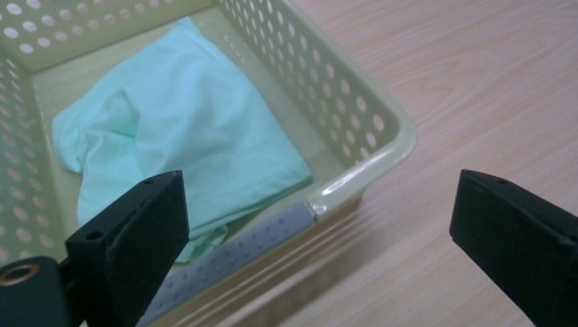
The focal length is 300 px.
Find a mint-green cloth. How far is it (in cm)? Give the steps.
Location: (173, 113)
Endpoints: (77, 217), (256, 92)
Apparent span = √((256 - 77)² + (217 - 92)²) = 218 px
Actual span ≈ 14.9 cm
Distance = focal length × actual span / apparent span = 300 × 14.9 / 218 = 20.5 cm
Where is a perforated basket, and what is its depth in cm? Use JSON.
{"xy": [67, 38], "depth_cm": 27.3}
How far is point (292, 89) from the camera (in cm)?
23.7
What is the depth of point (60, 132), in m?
0.224
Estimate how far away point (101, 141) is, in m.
0.195
